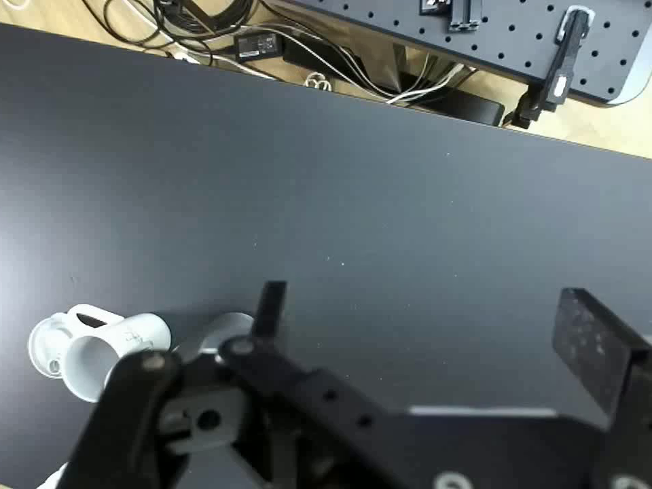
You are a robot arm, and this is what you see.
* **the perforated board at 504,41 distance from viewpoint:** 54.4 cm.
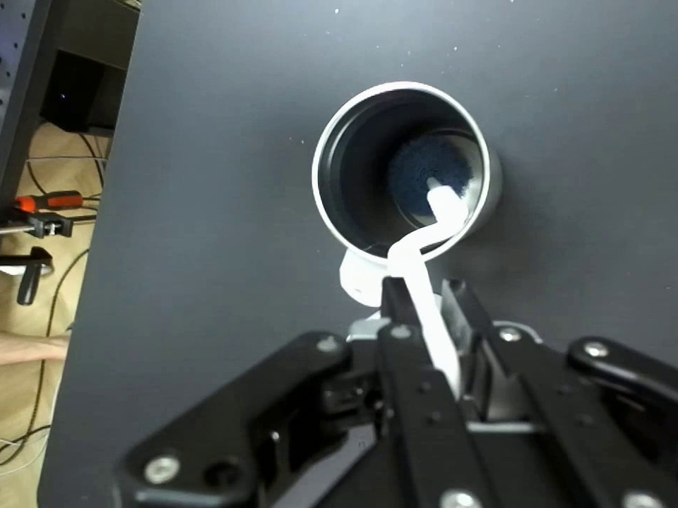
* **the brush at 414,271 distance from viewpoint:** 17.8 cm.
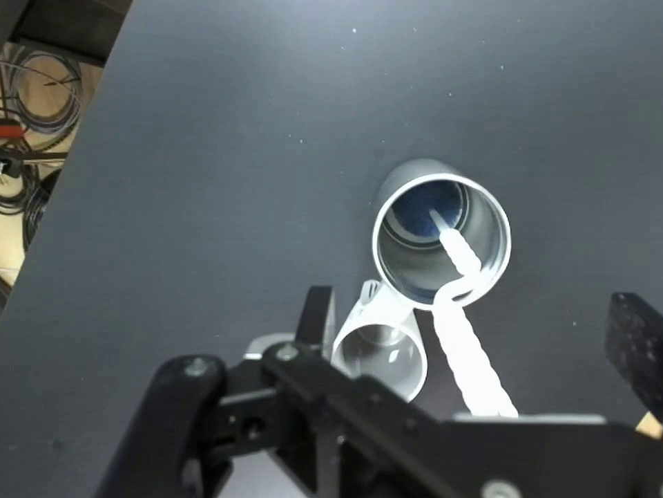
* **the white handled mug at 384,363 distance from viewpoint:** 51.0 cm.
